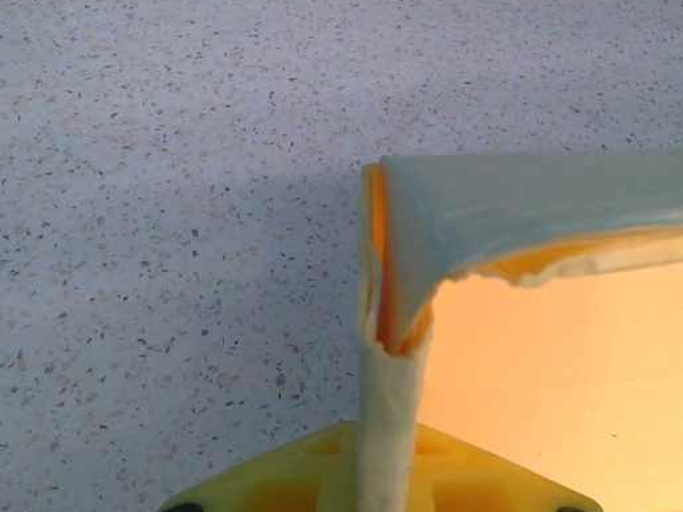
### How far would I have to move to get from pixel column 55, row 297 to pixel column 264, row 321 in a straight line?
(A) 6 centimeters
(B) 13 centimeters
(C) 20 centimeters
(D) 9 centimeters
D

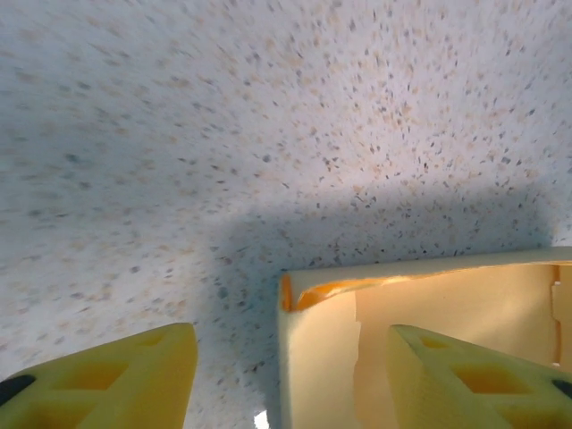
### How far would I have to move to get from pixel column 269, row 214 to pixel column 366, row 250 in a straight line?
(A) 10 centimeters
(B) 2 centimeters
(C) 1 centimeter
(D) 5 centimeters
D

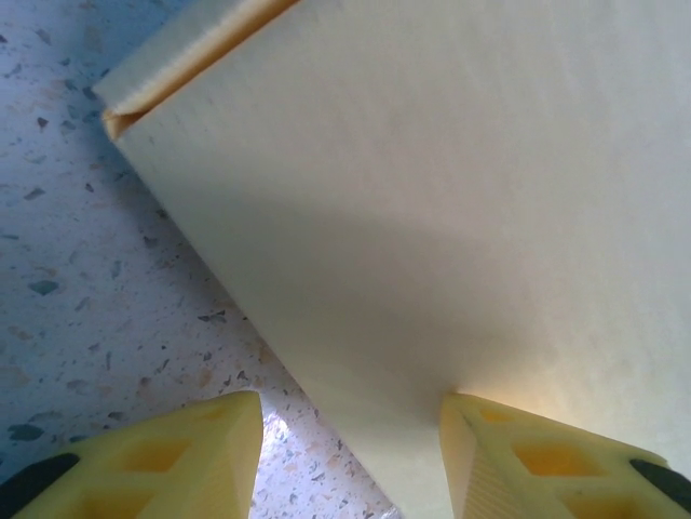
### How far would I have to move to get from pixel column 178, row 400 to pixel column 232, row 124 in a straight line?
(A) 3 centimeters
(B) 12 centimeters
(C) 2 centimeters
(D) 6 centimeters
D

